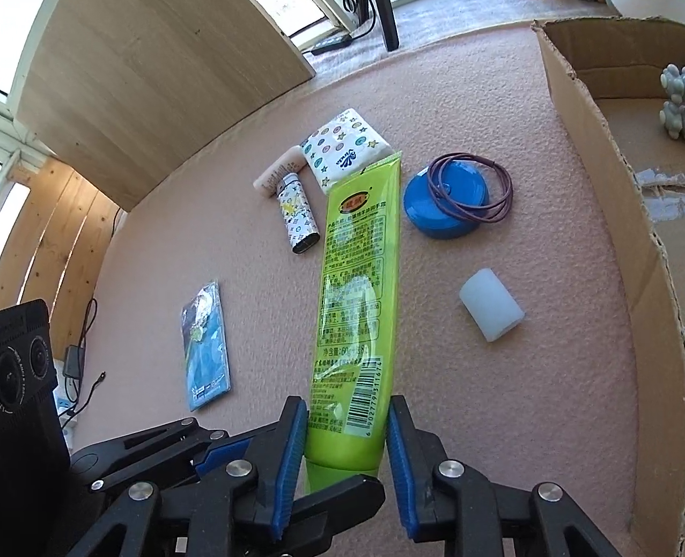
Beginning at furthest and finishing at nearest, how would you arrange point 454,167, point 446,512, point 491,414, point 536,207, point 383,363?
point 454,167 → point 536,207 → point 491,414 → point 383,363 → point 446,512

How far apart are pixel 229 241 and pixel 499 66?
0.29 meters

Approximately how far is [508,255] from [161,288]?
1.236 ft

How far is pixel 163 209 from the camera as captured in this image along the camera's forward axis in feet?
1.59

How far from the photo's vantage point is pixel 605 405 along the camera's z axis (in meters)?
0.10

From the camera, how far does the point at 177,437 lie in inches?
5.15

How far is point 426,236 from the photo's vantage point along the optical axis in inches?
7.40

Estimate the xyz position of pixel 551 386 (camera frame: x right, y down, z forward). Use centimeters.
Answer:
(9.3, 4.5, 12.0)

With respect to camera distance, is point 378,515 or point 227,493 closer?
point 227,493

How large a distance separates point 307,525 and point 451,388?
3.80 inches

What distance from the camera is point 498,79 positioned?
205 millimetres

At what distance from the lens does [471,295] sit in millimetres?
149

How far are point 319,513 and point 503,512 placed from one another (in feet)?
0.17

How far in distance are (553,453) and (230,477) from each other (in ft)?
0.42

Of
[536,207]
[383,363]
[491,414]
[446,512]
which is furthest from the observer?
[536,207]

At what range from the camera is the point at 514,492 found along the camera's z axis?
6.3cm

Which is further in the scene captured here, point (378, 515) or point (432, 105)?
point (432, 105)

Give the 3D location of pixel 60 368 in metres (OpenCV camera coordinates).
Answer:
(-0.627, 0.173, 0.514)

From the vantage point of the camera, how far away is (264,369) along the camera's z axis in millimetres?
217

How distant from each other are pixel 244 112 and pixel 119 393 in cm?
42.8

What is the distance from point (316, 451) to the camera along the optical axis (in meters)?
0.11

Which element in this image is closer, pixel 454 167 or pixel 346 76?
pixel 454 167

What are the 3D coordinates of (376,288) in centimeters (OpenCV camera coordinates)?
(1.2, 0.4, 11.9)
